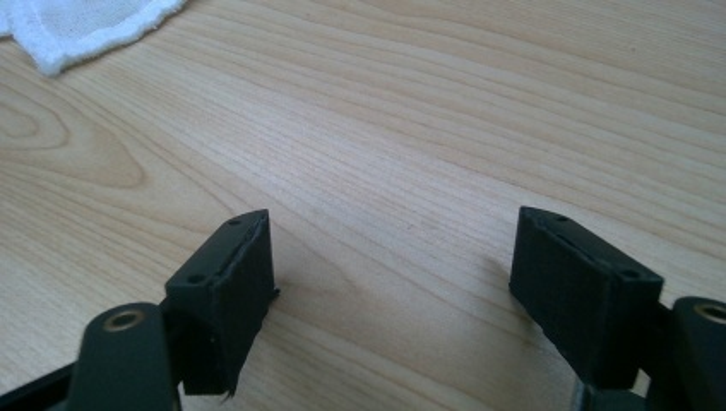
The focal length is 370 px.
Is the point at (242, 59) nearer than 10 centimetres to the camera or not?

No.

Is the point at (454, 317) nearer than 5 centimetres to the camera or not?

No.

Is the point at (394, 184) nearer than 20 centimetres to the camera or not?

Yes.

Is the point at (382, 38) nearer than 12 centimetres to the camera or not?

No.

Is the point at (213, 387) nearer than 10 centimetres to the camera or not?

Yes.

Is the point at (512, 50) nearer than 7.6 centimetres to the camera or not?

No.

